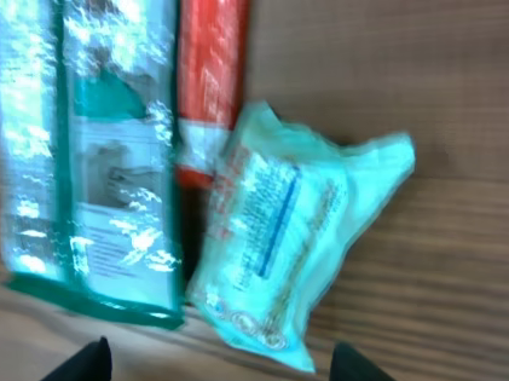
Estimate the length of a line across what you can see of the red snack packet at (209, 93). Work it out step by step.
Physical size ≈ 3.1 cm
Edge pixels: (179, 92), (242, 95)
Size in pixels = √((242 - 179)² + (95 - 92)²) = 63 px
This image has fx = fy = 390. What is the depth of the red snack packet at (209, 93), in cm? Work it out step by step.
Depth = focal length × physical size / size in pixels = 390 × 3.1 / 63 = 19.2 cm
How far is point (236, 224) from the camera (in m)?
0.169
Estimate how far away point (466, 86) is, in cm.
15.7
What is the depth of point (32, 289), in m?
0.262
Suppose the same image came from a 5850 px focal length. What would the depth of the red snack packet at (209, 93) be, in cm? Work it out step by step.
Depth = focal length × physical size / size in pixels = 5850 × 3.1 / 63 = 287.9 cm
